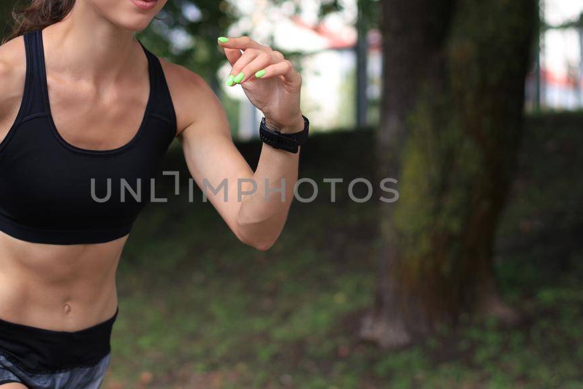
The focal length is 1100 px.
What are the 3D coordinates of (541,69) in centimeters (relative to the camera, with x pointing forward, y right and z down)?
(1405, 316, -158)

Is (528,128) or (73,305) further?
(528,128)

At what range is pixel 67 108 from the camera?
2860 millimetres

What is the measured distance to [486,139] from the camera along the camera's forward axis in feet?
29.0

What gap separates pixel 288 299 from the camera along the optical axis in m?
11.0

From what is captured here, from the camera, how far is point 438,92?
29.3 feet

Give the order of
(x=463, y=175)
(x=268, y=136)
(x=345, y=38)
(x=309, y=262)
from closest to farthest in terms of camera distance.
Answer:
1. (x=268, y=136)
2. (x=463, y=175)
3. (x=309, y=262)
4. (x=345, y=38)

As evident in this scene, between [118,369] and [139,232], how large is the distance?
165 inches

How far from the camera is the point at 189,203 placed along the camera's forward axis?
1463cm

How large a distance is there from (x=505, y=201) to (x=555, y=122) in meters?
4.25

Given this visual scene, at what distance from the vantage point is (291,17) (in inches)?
562

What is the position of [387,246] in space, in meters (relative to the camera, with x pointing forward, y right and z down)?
(9.20, 0.80, 0.43)

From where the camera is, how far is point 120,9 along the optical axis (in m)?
2.75

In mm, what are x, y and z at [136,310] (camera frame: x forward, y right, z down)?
(11719, -1664, 1248)

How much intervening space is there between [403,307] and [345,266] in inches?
88.3

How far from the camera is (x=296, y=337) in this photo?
995cm

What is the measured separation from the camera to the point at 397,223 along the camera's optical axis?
9.10 meters

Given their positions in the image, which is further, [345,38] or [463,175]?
[345,38]

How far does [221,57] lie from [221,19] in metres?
0.52

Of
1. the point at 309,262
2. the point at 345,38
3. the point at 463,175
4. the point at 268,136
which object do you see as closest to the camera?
the point at 268,136

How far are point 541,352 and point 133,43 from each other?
6196 millimetres

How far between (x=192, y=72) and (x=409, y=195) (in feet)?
19.5
